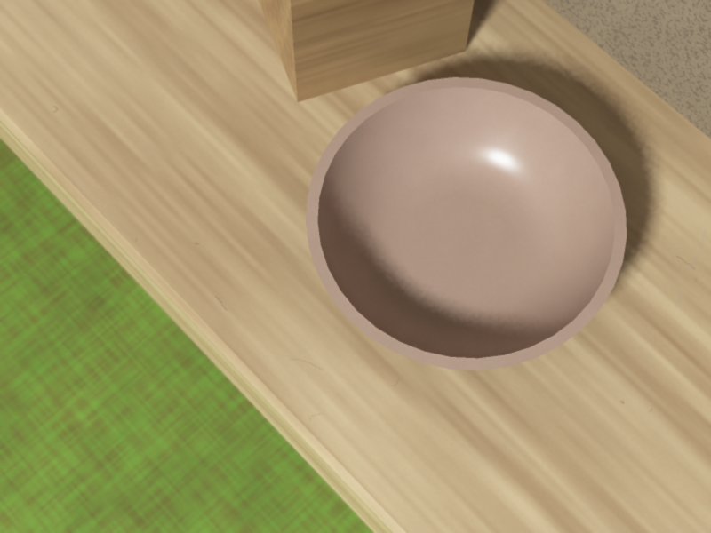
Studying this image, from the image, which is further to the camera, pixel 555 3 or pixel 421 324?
pixel 555 3

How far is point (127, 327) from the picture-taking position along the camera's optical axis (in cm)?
100.7

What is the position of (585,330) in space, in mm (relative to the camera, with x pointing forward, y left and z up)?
(317, -60, -17)

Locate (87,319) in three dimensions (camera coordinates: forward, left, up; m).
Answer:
(1.010, 0.224, -0.044)

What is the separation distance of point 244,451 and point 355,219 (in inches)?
26.58

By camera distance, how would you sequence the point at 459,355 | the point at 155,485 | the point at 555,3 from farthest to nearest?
1. the point at 155,485
2. the point at 555,3
3. the point at 459,355

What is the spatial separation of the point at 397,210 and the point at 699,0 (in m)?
0.094

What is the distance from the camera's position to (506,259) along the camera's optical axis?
0.320 metres

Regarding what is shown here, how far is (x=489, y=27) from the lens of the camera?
35.2 cm

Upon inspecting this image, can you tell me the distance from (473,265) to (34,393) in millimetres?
735

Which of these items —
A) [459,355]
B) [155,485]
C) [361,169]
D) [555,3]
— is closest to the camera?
[459,355]

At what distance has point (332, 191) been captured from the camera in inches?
12.31

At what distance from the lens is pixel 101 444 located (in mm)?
970

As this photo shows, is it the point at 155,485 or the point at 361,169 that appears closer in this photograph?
the point at 361,169

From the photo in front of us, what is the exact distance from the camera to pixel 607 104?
0.343 meters

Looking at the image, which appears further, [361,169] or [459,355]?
[361,169]

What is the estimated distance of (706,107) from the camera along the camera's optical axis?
0.330m

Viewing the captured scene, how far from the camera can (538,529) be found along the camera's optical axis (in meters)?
0.298

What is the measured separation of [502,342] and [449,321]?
0.054 ft

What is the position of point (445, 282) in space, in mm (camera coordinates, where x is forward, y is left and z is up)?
(318, -24, -4)

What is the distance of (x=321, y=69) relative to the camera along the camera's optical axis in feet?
1.084
